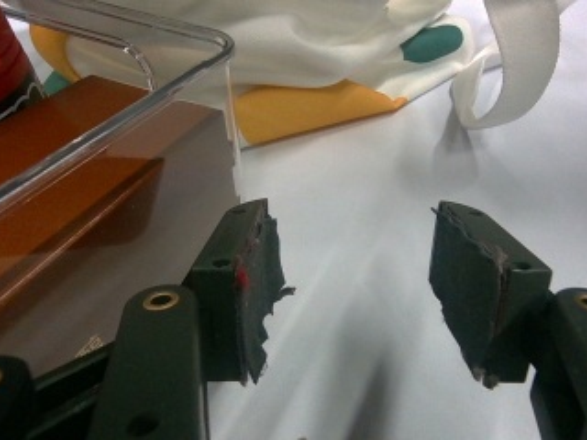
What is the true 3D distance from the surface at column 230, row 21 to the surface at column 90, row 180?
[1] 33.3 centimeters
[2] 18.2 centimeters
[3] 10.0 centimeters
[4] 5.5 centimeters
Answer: [3] 10.0 centimeters
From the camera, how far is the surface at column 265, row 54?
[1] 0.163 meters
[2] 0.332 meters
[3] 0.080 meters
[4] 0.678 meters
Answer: [1] 0.163 meters
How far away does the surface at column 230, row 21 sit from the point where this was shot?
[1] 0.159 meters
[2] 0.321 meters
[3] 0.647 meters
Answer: [1] 0.159 meters
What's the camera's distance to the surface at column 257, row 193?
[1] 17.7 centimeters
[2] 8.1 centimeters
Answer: [1] 17.7 centimeters
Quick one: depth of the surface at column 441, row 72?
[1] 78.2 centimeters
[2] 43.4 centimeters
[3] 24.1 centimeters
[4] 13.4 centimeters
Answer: [3] 24.1 centimeters
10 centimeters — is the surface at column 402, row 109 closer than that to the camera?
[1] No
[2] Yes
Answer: [1] No
